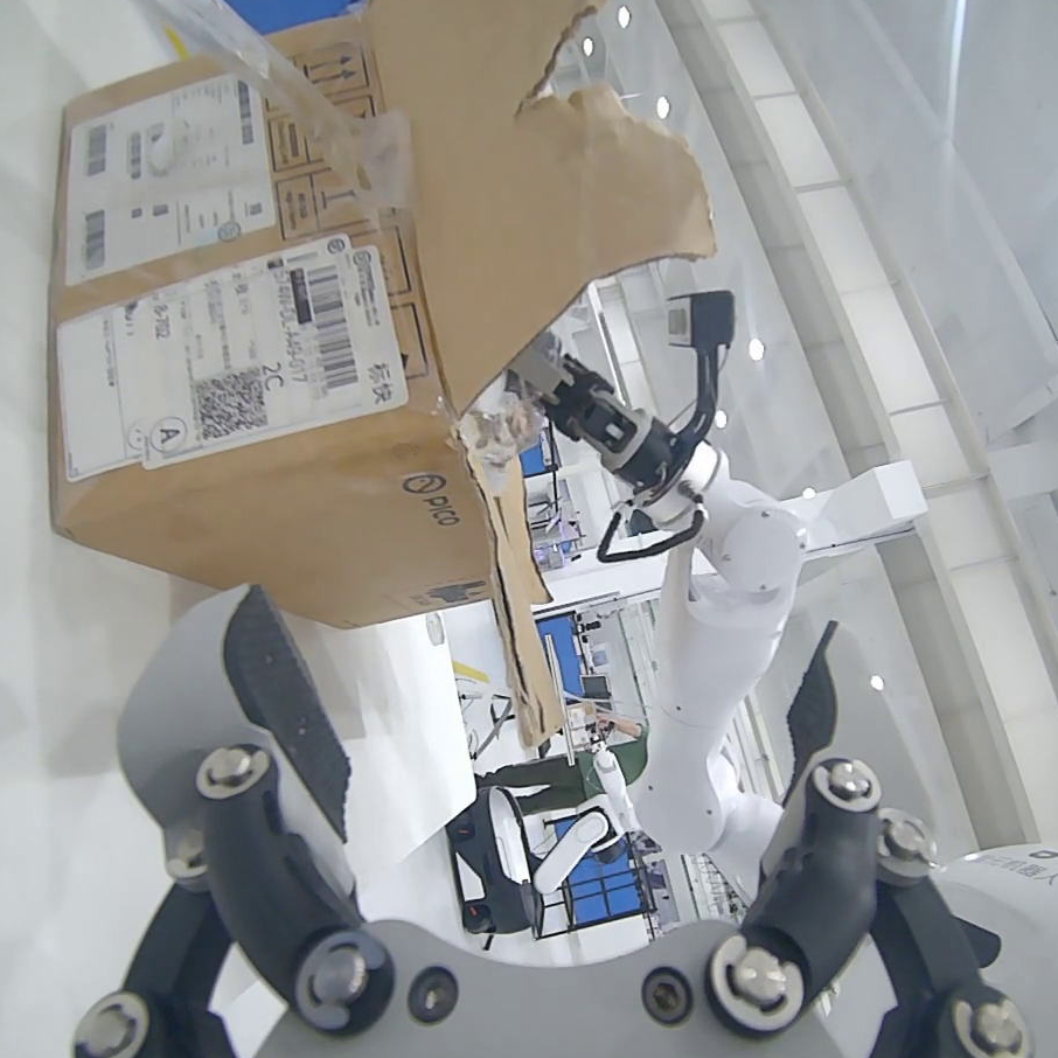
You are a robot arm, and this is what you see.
For it to be horizontally centred in the picture, the box at pixel (272, 356) would have to travel to the right.
Answer: to be horizontally centred in the photo, the barcode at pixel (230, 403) moves right.
